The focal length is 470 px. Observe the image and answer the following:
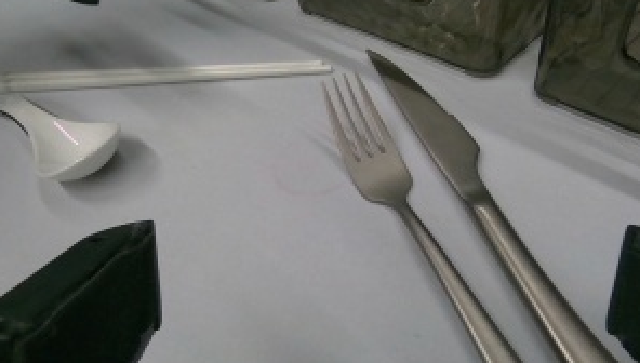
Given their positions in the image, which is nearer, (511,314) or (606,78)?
(511,314)

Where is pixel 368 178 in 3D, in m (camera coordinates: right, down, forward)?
(0.021, -0.001, 0.199)

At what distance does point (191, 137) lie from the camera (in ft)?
0.807

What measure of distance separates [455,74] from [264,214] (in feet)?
0.392

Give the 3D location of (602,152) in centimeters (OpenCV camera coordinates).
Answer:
(11.2, -1.2, 18.3)

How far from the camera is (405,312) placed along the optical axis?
15.5 centimetres

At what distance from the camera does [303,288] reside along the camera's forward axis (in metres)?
0.170

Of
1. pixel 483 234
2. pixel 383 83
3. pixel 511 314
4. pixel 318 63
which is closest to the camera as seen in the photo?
pixel 511 314

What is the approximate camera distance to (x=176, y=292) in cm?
18.1

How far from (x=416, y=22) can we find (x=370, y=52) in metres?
0.030

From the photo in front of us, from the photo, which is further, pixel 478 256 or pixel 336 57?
pixel 336 57

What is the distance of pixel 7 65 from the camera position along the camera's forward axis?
1.146ft

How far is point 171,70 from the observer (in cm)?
29.6

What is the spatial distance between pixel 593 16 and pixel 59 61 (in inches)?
12.98

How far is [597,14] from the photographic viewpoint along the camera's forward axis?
0.175 metres

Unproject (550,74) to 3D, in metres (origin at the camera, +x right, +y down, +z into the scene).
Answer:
(0.101, -0.047, 0.204)

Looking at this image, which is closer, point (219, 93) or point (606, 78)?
point (606, 78)

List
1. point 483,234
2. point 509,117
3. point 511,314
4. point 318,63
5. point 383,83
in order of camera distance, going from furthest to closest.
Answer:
point 318,63
point 383,83
point 509,117
point 483,234
point 511,314

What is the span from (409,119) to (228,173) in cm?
8.8

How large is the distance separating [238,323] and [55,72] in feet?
0.822

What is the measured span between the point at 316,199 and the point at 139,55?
192 millimetres

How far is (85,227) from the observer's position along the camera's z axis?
217 mm

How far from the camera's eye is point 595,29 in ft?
0.586
